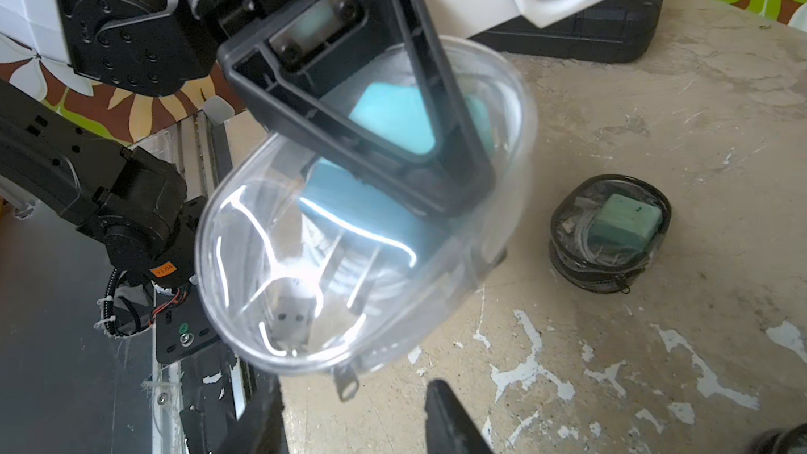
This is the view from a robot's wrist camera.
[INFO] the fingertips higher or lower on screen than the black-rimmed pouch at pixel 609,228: Lower.
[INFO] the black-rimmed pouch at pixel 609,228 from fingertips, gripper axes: 0.226 m to the right, 0.094 m down, 0.224 m forward.
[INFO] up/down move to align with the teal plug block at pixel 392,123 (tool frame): 0.057 m up.
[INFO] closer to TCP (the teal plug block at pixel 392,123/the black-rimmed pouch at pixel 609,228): The teal plug block.
